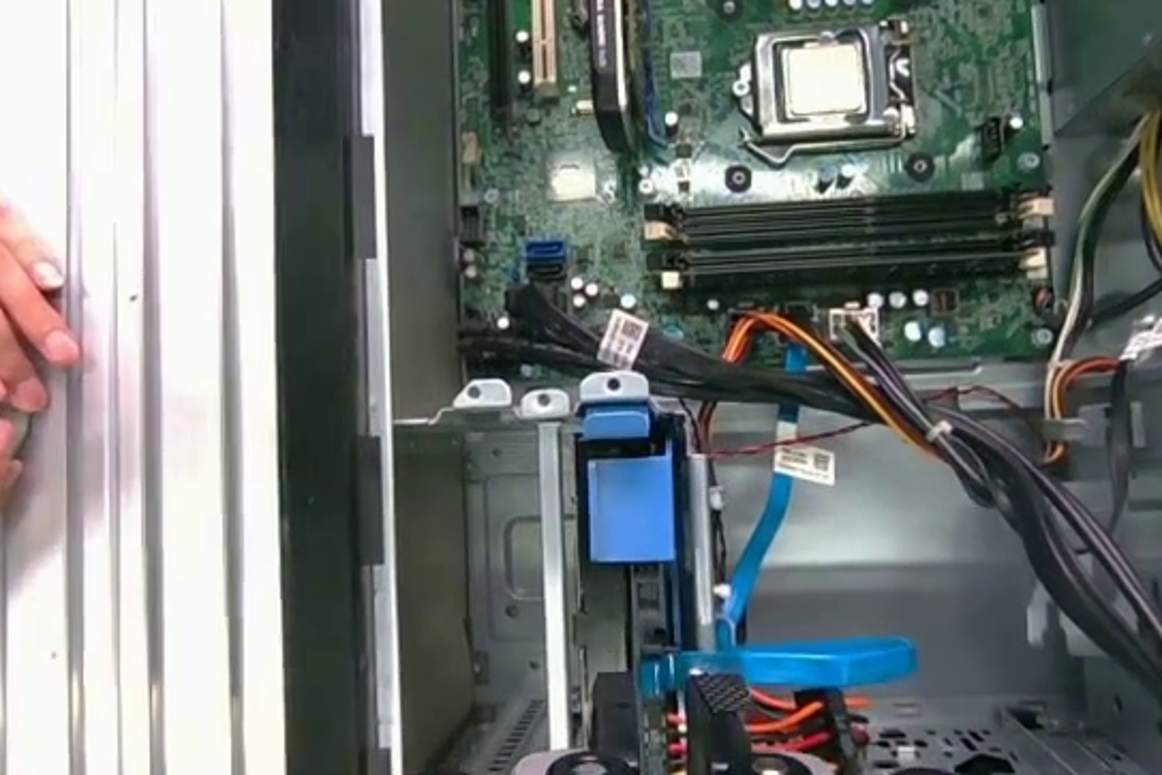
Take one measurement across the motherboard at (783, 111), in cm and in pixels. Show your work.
Actual span ≈ 24.9 cm
Edges: (459, 111), (1045, 111)
Span in pixels = 1045 - 459 = 586 px
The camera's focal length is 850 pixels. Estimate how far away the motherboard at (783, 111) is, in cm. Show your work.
Depth = focal length * actual span / span in pixels = 850 * 24.9 / 586 = 36.1 cm
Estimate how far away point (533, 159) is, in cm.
36.9
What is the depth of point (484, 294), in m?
0.36
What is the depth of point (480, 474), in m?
0.38
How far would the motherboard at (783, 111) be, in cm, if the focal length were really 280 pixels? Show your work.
Depth = focal length * actual span / span in pixels = 280 * 24.9 / 586 = 11.9 cm
